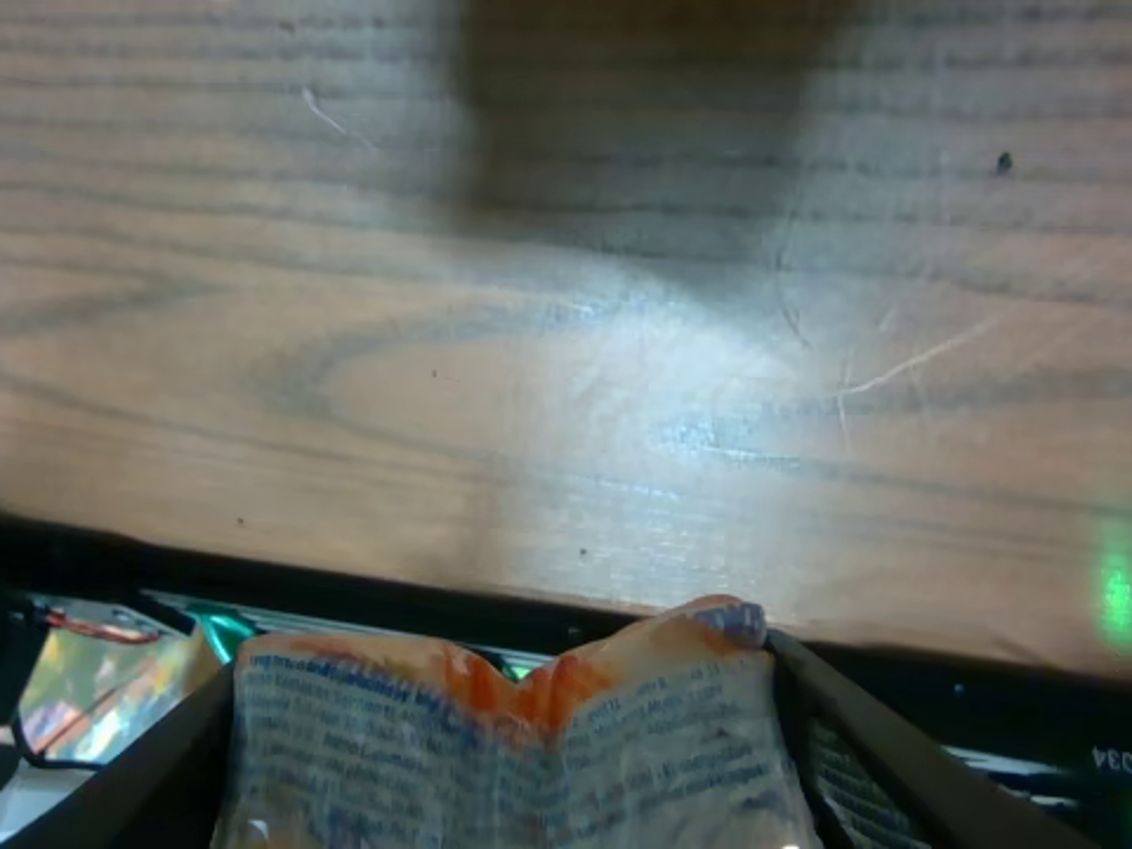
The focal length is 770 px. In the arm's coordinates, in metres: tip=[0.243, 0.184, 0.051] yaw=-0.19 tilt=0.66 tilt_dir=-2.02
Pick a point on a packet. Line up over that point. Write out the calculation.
Packet: pixel (510, 736)
Where the gripper would land: (568, 301)
Gap right in the image ≈ 0.004 m
Gap up in the image ≈ 0.013 m, after correcting for the viewing angle (in raw pixels, the point is below the landing spot)
Image right, in the arm's axes = (cos(yaw), sin(yaw)) = (cos(-0.19), sin(-0.19)) = (0.982, -0.189)
Image up, in the arm's axes = (-sin(yaw), cos(yaw)) = (0.189, 0.982)
Move = gap right × image right + gap up × image up = 0.004 × (0.982, -0.189) + 0.013 × (0.189, 0.982) = (0.006, 0.012) m
Goal = tip + move = (0.243, 0.184) + (0.006, 0.012) = (0.249, 0.196) m
Length of the move = √(0.006² + 0.012²) = 0.013 m
Lined up already (within 0.02 m)? 0.013 < 0.02, so yes
